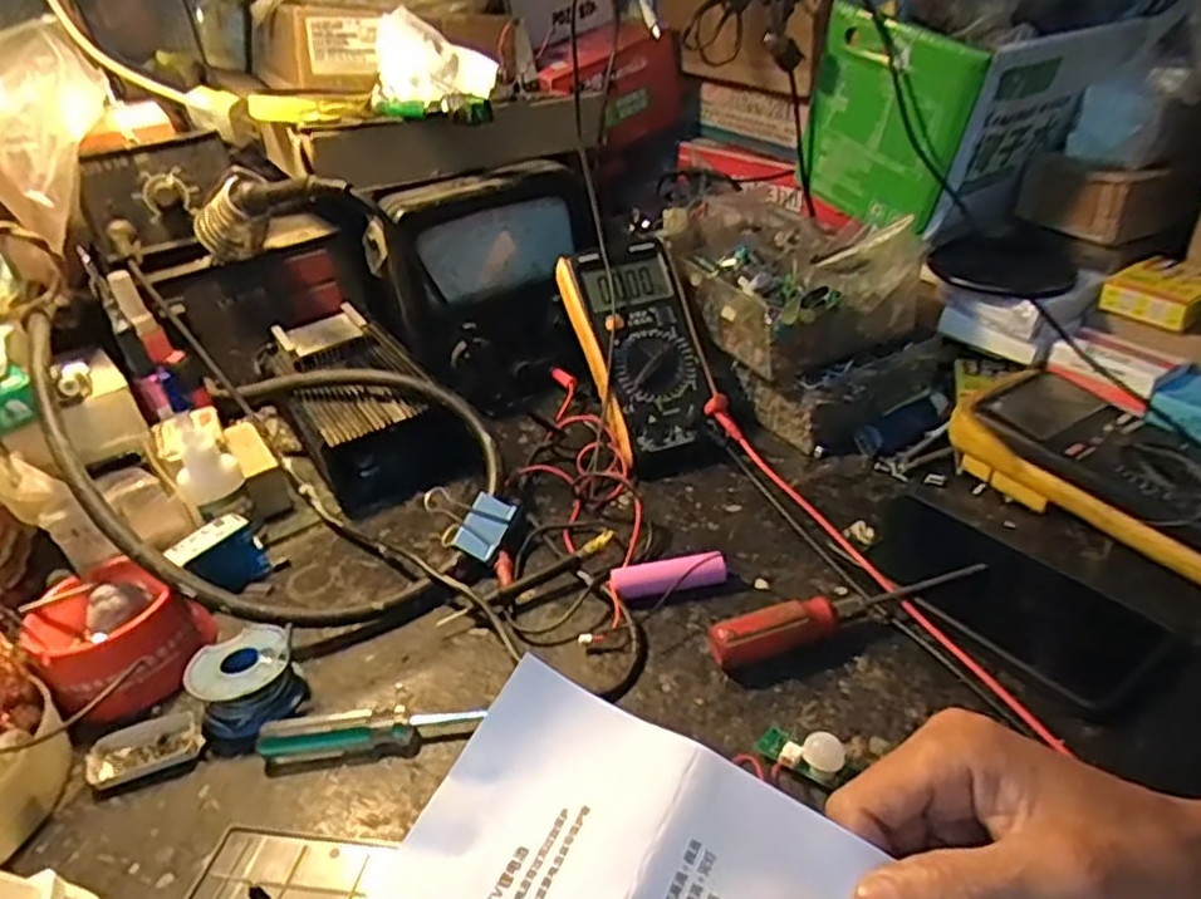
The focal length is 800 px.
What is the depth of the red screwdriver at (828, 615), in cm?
42.0
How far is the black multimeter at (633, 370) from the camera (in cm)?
58.8
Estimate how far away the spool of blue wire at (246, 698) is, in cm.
42.0
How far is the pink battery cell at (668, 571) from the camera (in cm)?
46.1
